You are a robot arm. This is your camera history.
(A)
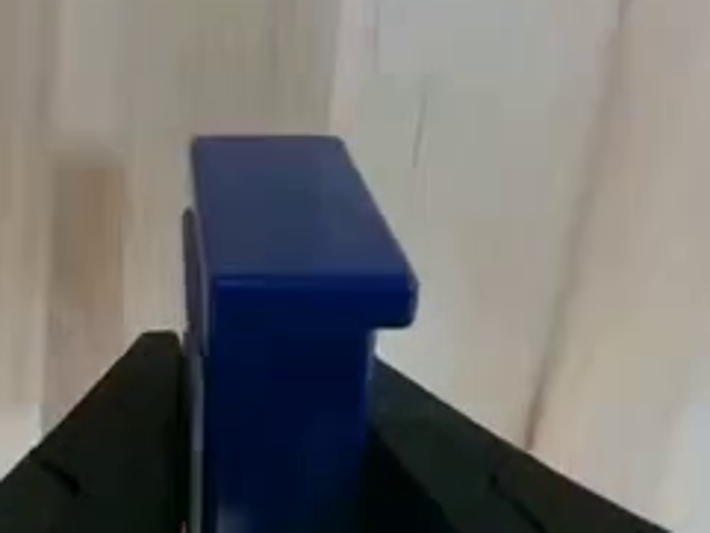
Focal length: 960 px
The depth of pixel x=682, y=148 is 6.4 inches.
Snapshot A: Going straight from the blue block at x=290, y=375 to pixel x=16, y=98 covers 3.6 inches.
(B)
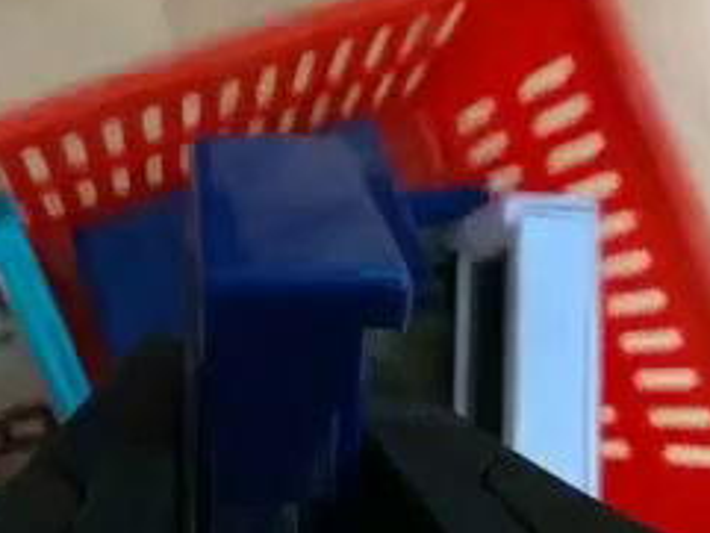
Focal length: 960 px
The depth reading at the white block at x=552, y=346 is 6.9 inches.
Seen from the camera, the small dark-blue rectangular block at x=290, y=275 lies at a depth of 2.8 inches.
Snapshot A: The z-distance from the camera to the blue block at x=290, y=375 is 2.9 inches.
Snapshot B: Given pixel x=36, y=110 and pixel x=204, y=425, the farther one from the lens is pixel x=36, y=110.
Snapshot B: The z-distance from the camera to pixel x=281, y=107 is 6.8 inches.
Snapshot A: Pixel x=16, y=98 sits 5.7 inches from the camera.
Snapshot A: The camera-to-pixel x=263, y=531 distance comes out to 3.1 inches.
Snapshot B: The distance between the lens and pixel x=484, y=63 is 7.3 inches.
